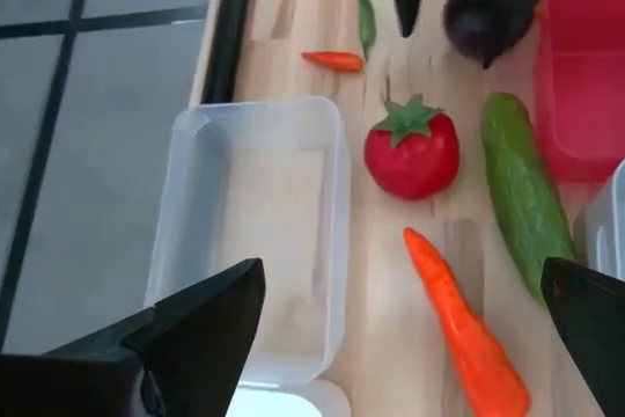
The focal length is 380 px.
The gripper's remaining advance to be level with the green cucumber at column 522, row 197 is 14 cm.
